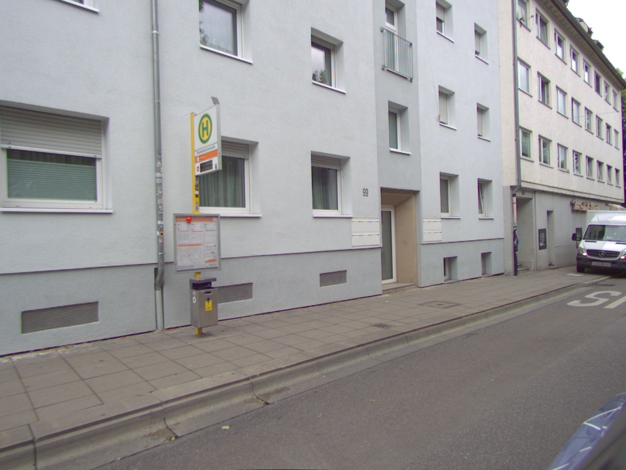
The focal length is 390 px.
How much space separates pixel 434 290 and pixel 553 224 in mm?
12255

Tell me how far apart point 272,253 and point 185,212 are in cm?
203

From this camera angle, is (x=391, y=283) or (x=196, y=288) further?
(x=391, y=283)

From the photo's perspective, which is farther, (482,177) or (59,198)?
(482,177)

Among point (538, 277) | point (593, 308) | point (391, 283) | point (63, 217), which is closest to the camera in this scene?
point (63, 217)

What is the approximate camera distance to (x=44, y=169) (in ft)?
17.4

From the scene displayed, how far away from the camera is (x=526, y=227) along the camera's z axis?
18.2 m

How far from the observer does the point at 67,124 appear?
548 centimetres

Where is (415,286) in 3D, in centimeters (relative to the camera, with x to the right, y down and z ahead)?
(300, 146, 1172)

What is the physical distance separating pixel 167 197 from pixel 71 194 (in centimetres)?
141

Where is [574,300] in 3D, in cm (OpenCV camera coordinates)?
(664, 162, 1048)

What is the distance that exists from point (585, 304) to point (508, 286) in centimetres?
241

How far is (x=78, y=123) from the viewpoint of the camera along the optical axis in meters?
5.62

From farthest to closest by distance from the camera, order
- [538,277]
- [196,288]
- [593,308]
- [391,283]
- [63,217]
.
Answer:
[538,277] → [391,283] → [593,308] → [196,288] → [63,217]

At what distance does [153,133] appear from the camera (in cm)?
612

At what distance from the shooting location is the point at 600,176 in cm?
2577

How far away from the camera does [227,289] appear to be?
718cm

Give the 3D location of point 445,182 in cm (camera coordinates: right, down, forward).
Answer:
(460, -175, 1388)

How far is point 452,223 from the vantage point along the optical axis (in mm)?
13053

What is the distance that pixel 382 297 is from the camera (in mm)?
9816

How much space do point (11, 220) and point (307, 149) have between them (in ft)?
18.3

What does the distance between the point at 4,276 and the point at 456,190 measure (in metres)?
12.8

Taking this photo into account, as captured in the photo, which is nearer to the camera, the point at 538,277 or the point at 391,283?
the point at 391,283
